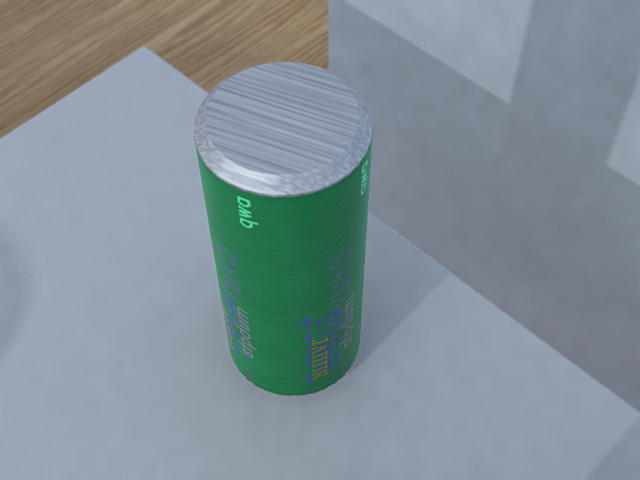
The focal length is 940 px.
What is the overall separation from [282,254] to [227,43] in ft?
4.941

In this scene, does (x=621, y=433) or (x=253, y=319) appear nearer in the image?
(x=253, y=319)

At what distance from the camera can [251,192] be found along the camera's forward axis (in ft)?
0.868

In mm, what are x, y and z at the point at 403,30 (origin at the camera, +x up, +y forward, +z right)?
(128, 575, 51)

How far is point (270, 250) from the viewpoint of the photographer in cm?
28.6

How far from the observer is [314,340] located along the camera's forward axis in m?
0.332

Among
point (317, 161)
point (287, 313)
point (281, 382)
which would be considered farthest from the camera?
point (281, 382)

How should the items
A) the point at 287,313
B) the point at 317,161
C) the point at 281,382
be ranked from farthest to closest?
the point at 281,382, the point at 287,313, the point at 317,161

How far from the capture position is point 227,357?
1.247 feet

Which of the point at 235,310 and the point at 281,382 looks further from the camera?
the point at 281,382

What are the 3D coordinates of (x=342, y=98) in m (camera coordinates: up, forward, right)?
(0.042, 0.279, 0.007)

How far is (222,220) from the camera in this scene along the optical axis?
28.6 centimetres

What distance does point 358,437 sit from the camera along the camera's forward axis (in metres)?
0.360

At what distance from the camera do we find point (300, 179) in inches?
10.35

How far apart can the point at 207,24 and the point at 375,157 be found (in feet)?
3.815

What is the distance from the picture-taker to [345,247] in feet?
0.975

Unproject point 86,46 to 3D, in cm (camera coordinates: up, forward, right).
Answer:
(35.7, 173.5, -43.1)

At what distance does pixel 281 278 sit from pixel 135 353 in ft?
0.361

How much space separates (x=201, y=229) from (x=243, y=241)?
134mm

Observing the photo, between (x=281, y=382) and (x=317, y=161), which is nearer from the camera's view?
(x=317, y=161)

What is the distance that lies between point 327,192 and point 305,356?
3.61 inches

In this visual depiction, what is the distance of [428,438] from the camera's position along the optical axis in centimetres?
35.9

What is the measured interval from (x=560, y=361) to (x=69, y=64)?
1486 millimetres
